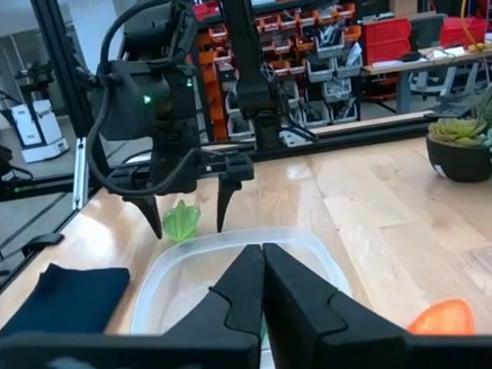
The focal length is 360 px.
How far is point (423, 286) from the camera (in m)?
0.326
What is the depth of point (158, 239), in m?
0.504
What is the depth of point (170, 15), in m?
0.377
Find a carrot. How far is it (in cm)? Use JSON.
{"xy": [446, 318], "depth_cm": 25.1}
